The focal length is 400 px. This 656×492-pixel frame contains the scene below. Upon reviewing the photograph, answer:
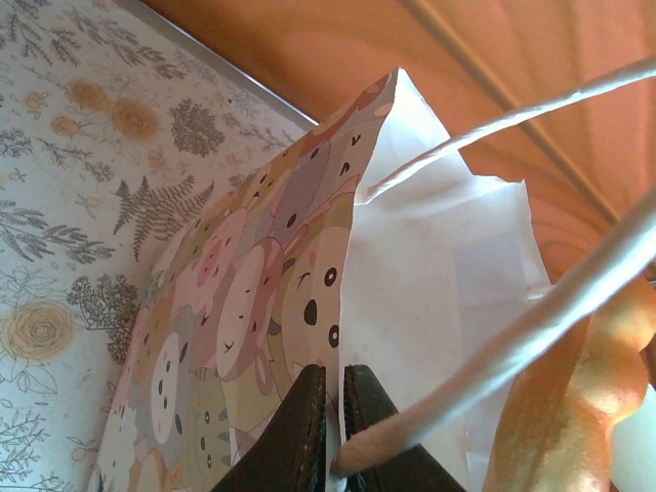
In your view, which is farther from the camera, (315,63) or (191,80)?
(315,63)

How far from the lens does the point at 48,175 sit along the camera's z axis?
304 mm

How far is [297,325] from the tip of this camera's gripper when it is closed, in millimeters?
33

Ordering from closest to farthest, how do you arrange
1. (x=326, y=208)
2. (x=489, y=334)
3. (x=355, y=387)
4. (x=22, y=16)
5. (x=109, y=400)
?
1. (x=355, y=387)
2. (x=326, y=208)
3. (x=489, y=334)
4. (x=109, y=400)
5. (x=22, y=16)

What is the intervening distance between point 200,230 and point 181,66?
0.237m

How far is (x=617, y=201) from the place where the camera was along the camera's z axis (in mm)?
649

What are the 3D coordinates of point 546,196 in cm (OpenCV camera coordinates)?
(36.1, -8.1, 65.8)

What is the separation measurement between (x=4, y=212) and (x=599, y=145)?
668 millimetres

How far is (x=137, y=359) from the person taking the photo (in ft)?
0.871

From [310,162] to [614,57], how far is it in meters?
0.439

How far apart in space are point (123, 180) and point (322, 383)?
1.058ft

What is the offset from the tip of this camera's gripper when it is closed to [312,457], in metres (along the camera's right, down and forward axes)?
(-0.004, 0.000, -0.033)

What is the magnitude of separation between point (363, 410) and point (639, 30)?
0.518m

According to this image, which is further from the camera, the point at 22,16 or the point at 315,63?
the point at 315,63

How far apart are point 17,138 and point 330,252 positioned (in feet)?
0.982

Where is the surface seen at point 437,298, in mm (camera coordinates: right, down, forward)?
(63, 31, 233)

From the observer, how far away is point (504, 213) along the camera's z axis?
20.8 cm

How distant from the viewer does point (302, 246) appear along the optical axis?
147 millimetres

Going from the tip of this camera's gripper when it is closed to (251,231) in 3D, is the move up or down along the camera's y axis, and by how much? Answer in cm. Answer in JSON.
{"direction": "up", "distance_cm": 4.0}

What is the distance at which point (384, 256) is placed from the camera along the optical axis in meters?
0.259

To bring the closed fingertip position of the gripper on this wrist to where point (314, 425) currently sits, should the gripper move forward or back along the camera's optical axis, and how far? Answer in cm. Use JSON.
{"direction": "back", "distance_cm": 2.9}

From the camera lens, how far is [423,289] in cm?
24.0

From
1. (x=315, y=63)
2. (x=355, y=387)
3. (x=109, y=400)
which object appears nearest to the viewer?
(x=355, y=387)

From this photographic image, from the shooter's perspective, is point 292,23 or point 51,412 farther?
point 292,23

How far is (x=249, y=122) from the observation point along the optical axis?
0.451 metres

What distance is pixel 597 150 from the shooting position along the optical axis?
21.90 inches

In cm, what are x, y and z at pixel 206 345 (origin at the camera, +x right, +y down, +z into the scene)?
(-5.6, 4.6, 18.3)
